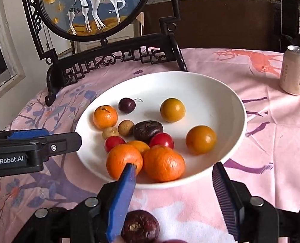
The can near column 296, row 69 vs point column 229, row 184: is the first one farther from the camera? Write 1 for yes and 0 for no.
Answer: 1
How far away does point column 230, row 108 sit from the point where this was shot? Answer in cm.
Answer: 25.6 centimetres
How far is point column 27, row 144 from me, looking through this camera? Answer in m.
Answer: 0.102 metres
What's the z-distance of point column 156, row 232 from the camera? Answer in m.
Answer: 0.154 metres
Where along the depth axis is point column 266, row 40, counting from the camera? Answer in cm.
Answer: 80.9 centimetres
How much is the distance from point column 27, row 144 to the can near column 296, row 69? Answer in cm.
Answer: 39.1 centimetres
